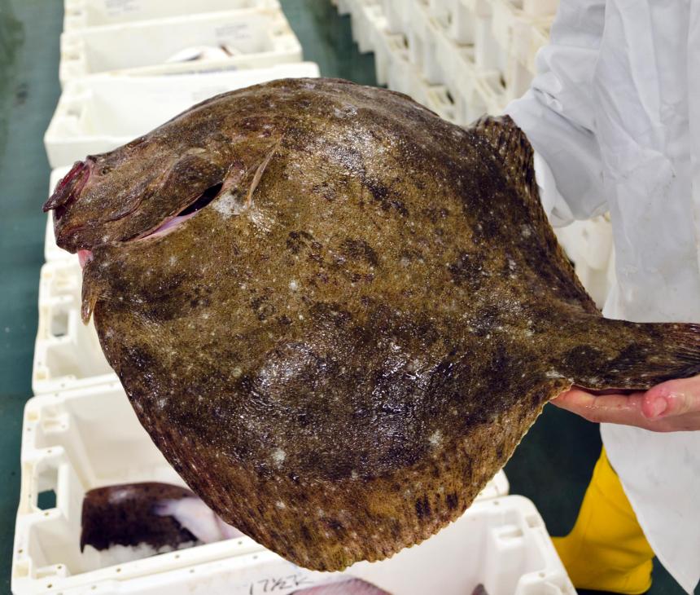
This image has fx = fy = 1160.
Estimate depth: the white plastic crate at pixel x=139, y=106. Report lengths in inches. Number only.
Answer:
75.5
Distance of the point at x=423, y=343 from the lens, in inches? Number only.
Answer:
29.8
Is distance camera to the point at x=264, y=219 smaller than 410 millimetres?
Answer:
No.
